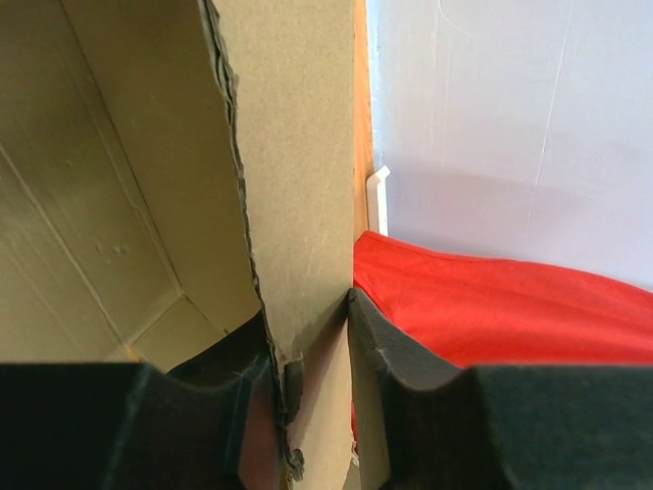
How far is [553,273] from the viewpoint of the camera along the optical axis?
42.5 centimetres

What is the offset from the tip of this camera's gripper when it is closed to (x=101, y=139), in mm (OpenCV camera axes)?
(-109, -73, 56)

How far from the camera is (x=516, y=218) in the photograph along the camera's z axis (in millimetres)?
596

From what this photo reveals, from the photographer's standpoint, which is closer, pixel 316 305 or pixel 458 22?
pixel 316 305

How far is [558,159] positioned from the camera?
0.523 meters

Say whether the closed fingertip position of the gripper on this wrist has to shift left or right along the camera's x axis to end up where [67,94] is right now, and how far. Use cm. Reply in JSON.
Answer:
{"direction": "left", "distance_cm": 11.6}

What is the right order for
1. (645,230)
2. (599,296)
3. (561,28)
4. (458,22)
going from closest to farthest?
(599,296), (561,28), (458,22), (645,230)

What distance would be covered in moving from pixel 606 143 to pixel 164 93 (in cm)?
53.0

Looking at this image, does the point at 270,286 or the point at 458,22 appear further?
the point at 458,22

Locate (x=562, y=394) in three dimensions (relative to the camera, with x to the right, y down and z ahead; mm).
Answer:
(20, 12, 32)

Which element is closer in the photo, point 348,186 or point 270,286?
point 270,286

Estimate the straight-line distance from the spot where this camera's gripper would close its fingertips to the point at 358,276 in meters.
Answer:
0.340

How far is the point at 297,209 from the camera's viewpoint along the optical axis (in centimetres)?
9.5

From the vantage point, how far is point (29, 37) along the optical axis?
17.0 cm

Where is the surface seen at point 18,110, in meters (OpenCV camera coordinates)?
(-0.136, -0.059, 0.175)

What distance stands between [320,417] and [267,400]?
2.31 inches

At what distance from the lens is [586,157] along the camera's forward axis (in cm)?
50.6

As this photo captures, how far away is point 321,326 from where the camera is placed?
0.404 ft

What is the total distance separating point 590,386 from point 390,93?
596 mm

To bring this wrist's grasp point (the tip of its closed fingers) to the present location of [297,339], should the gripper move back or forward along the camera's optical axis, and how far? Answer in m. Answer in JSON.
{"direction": "back", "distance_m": 0.040}

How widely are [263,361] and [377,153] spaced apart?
579 millimetres

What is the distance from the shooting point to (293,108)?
8.4 centimetres

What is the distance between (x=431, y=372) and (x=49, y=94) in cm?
20.4

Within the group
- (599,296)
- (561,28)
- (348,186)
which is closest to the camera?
(348,186)

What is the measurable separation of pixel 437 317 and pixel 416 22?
376mm

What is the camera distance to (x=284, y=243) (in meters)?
0.094

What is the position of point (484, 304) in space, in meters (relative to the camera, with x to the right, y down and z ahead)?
(0.179, 0.069, 0.441)
